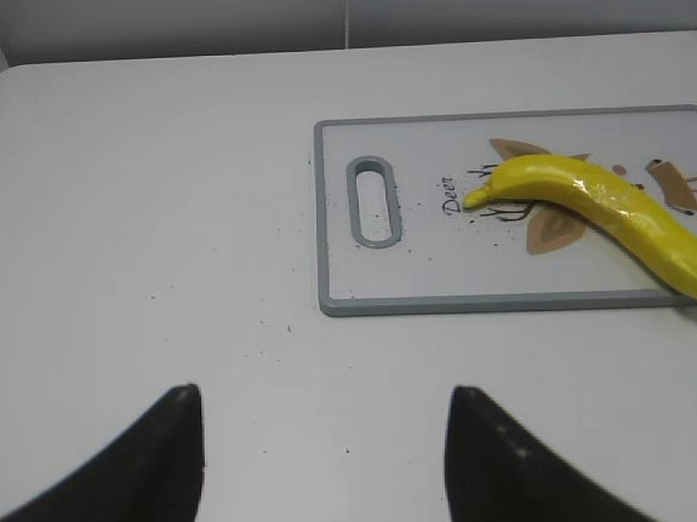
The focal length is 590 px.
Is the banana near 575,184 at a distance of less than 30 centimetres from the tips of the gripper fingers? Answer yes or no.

no

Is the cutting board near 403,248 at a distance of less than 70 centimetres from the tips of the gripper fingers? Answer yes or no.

yes

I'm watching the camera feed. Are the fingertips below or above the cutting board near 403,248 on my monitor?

below

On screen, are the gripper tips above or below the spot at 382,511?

above

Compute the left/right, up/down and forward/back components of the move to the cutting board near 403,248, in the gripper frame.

6.5 centimetres to the right, 7.0 centimetres down, 33.4 centimetres forward

